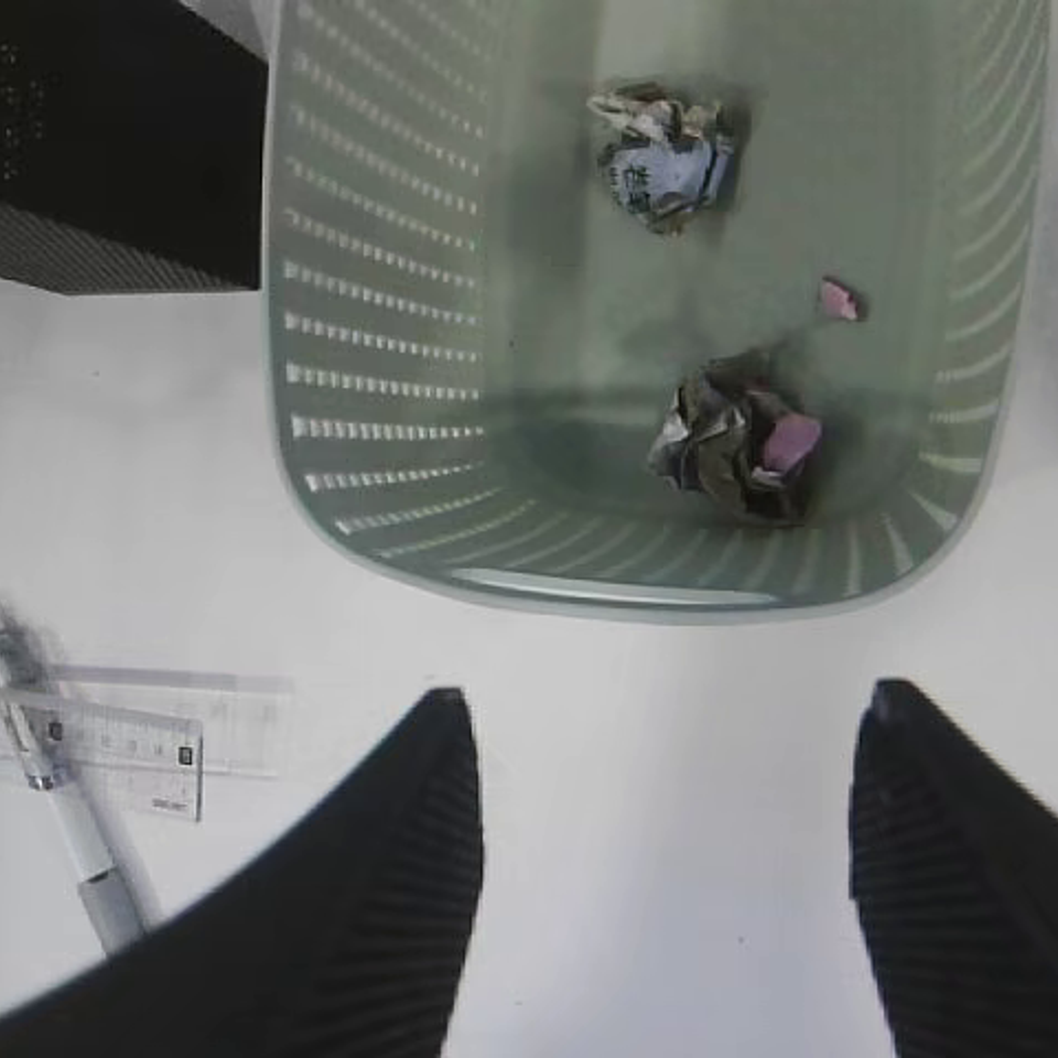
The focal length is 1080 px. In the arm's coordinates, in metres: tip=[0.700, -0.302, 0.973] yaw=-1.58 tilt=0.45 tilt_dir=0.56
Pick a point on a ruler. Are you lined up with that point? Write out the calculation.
Ruler: pixel (137, 759)
Where the gripper would land: (761, 598)
Error right in the picture ≈ -0.205 m
Error up in the picture ≈ -0.069 m
Picture right, in the arm's axes = (cos(yaw), sin(yaw)) = (cos(-1.58), sin(-1.58)) = (-0.009, -1.000)
Picture up, in the arm's axes = (-sin(yaw), cos(yaw)) = (1.000, -0.009)
Move = error right × picture right + error up × picture up = -0.205 × (-0.009, -1.000) + (-0.069) × (1.000, -0.009) = (-0.067, 0.206) m
Goal = tip + move = (0.700, -0.302) + (-0.067, 0.206) = (0.633, -0.096) m
Distance to move = √((-0.067)² + 0.206²) = 0.217 m
Lined up (within 0.02 m)? 0.217 ≥ 0.02, so no
